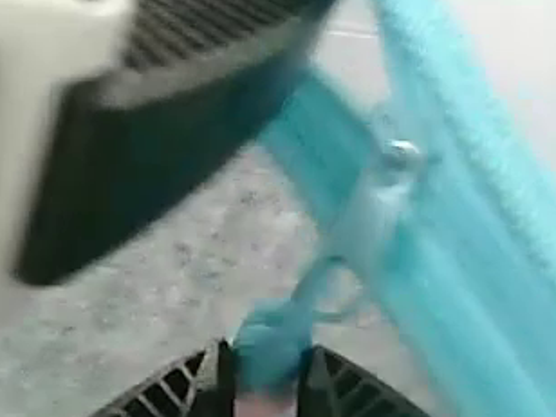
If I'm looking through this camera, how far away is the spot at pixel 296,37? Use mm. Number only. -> 98
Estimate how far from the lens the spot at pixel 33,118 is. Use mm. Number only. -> 70
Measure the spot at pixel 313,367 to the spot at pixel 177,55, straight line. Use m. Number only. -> 0.059
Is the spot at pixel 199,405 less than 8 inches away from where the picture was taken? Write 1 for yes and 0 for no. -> 1
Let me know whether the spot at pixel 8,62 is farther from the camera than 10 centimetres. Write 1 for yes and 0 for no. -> 0
